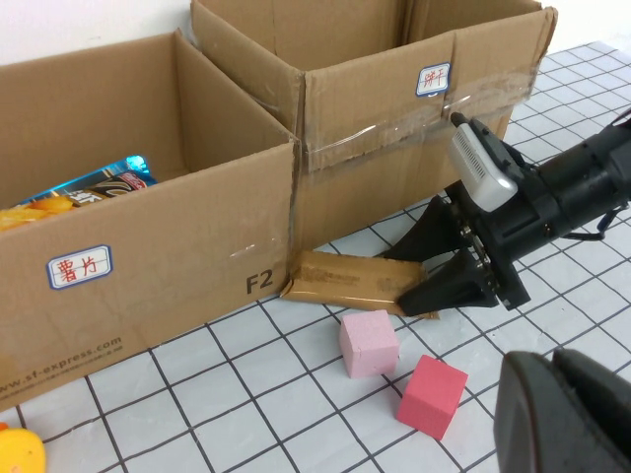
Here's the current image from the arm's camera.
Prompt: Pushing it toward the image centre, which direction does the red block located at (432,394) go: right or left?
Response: Left.

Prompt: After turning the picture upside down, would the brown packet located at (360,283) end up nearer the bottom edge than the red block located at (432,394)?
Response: Yes.

